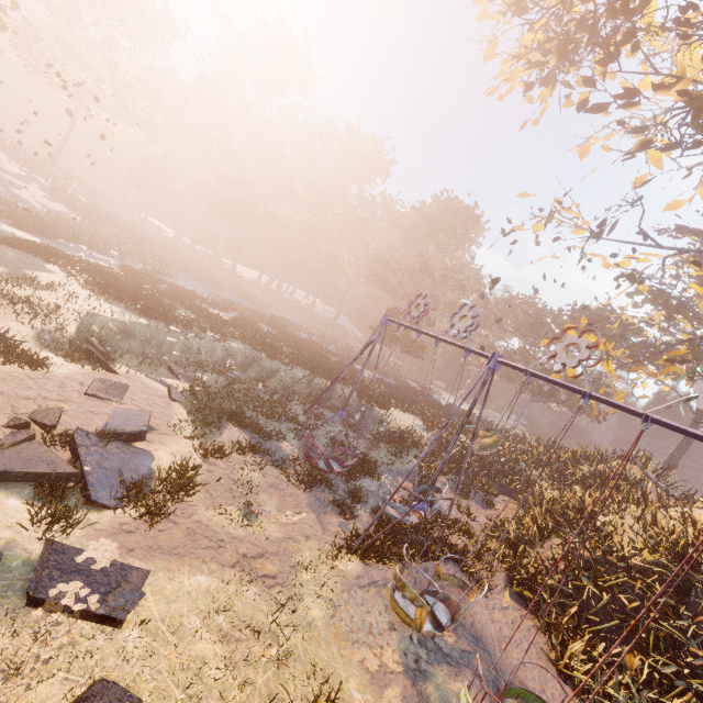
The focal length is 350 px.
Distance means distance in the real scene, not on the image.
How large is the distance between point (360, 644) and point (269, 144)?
223 ft

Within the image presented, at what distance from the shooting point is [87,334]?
557 inches

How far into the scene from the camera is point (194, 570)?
6.51 meters

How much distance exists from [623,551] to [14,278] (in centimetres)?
2567

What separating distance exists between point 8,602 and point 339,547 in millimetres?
6259

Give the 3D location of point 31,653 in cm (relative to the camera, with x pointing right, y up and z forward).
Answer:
(-398, -375, 437)

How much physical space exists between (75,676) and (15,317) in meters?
12.7

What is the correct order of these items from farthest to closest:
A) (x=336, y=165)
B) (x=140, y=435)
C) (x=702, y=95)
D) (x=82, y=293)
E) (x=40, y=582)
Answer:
(x=336, y=165) > (x=82, y=293) > (x=702, y=95) > (x=140, y=435) > (x=40, y=582)

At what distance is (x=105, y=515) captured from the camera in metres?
6.78

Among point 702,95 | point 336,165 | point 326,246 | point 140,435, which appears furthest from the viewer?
point 326,246

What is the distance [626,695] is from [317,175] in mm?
68059

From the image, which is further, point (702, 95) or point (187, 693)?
point (702, 95)

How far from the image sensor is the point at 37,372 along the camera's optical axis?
10.5m

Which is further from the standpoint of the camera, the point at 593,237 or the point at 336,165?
the point at 336,165

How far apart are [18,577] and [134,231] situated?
5298 cm

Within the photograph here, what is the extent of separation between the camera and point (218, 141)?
49062 millimetres

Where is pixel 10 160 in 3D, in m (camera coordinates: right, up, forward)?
(-37.84, 21.15, 39.00)

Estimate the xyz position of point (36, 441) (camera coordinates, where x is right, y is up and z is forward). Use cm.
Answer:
(-676, -192, 755)

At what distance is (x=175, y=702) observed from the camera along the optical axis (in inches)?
174

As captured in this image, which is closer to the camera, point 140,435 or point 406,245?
point 140,435

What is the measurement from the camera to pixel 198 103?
175 feet

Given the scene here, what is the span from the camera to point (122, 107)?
44344mm

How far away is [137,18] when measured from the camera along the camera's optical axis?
43.6m
